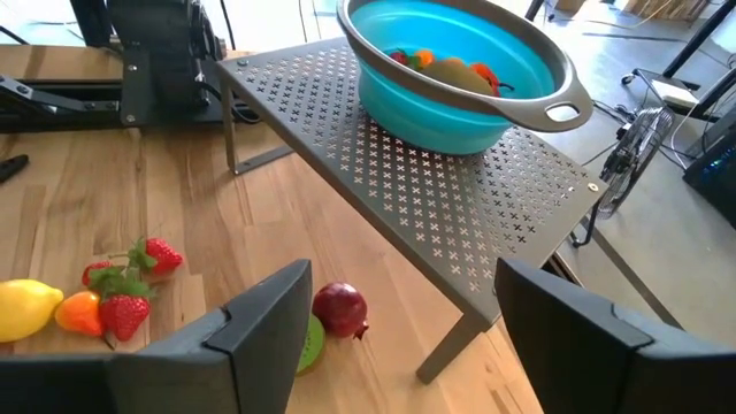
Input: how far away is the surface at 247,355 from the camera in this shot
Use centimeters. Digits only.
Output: 6.3
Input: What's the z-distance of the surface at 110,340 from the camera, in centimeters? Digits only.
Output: 29.1
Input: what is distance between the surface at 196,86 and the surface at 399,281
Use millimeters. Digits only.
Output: 331
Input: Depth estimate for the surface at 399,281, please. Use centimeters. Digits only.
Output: 38.9
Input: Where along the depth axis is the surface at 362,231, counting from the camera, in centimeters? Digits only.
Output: 42.0
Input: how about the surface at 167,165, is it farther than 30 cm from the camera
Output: Yes.
